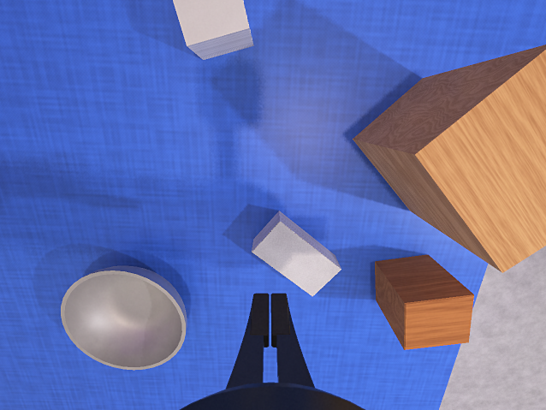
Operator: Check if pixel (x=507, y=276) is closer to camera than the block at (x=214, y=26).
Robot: no
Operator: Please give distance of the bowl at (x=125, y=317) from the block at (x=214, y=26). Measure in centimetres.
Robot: roughly 24.6cm
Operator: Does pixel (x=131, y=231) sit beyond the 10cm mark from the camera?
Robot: yes
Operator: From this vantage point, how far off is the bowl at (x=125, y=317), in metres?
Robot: roughly 0.238m
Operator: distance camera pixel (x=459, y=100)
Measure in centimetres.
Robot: roughly 11.5cm
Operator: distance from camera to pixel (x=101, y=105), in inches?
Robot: roughly 7.3in
